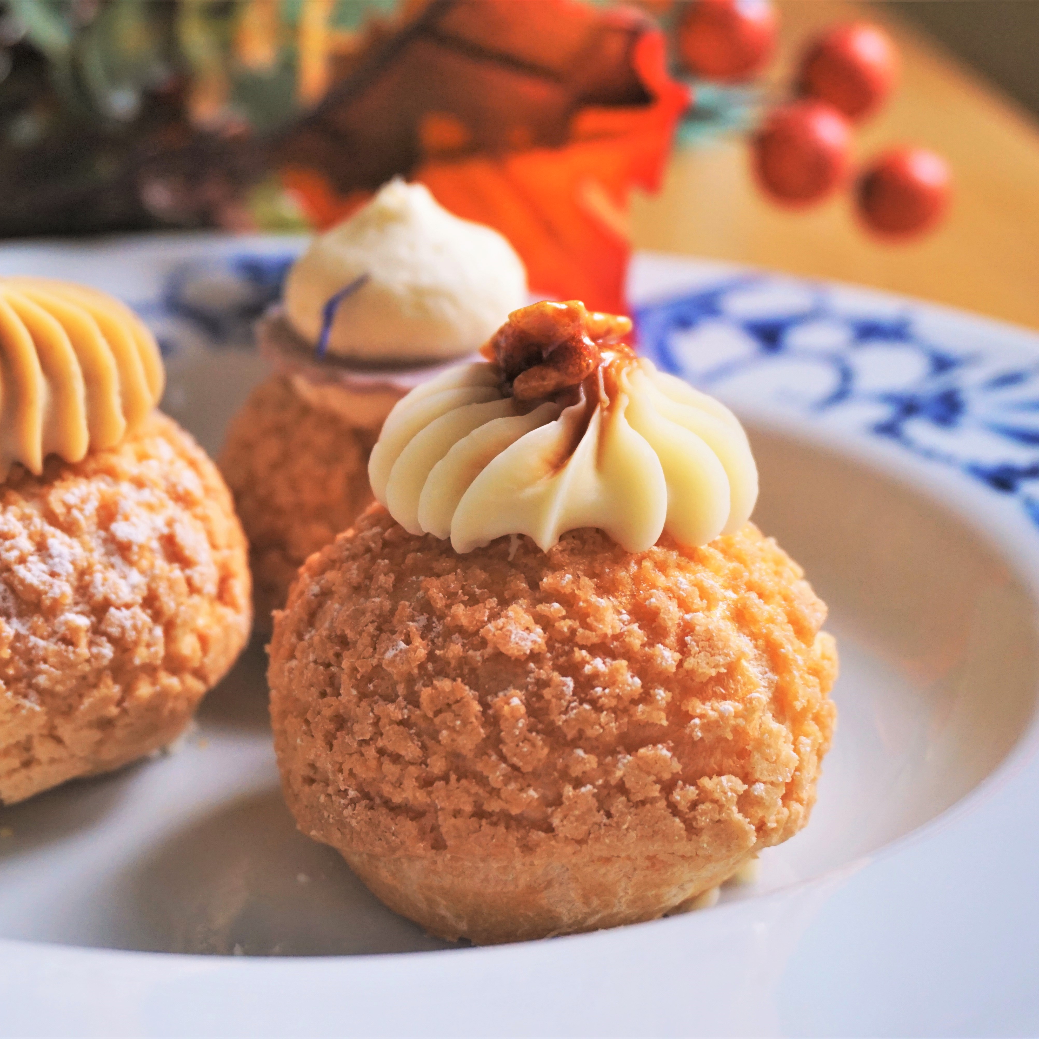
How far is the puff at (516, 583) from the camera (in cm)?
21.4
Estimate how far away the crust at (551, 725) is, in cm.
21.8
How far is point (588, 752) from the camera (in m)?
0.20
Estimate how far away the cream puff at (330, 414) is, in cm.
27.2
